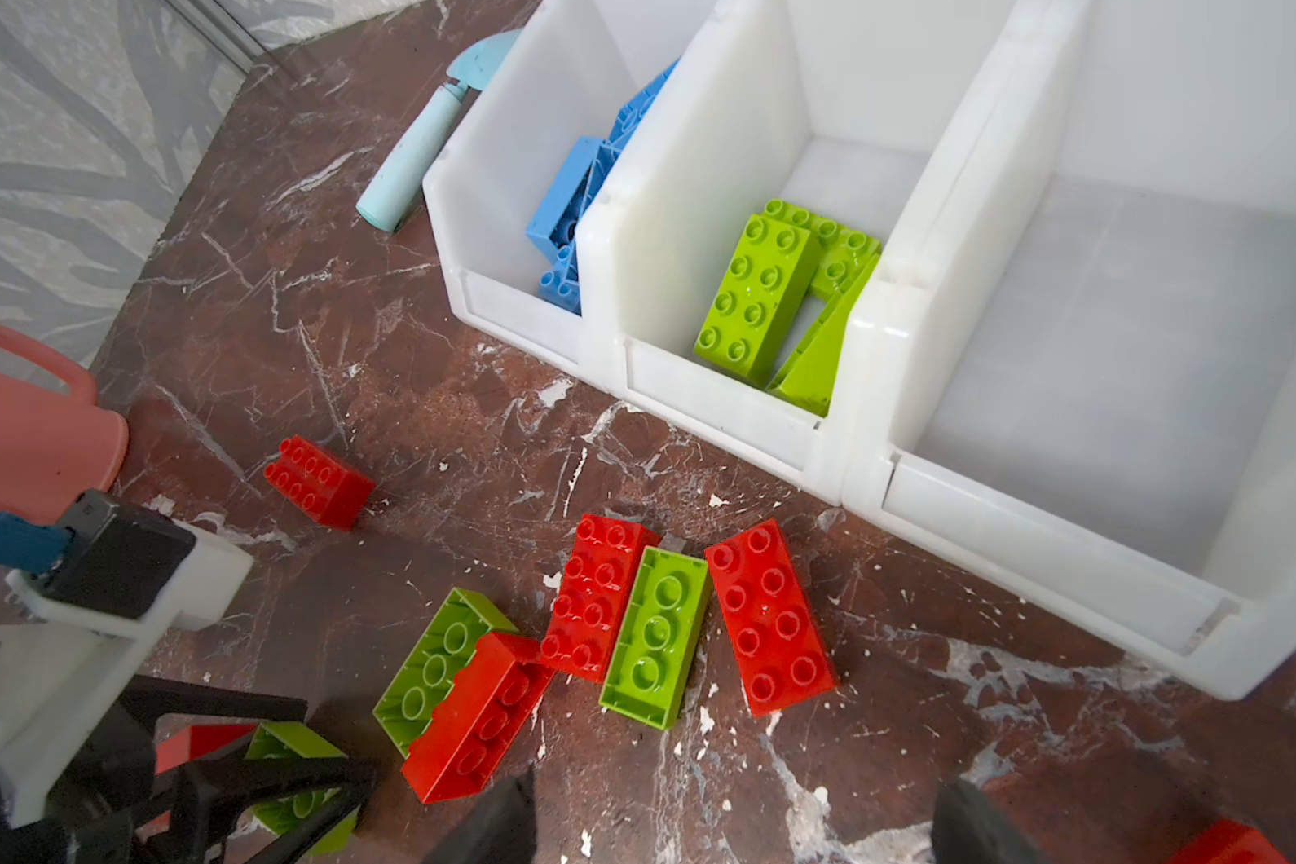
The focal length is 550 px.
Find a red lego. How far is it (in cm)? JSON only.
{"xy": [786, 673], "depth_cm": 19.9}
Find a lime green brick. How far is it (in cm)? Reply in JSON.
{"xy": [775, 255], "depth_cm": 24.0}
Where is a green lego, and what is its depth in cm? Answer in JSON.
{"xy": [656, 645], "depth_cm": 22.9}
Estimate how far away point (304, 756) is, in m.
0.228
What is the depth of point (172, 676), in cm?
34.1
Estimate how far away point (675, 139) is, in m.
0.217
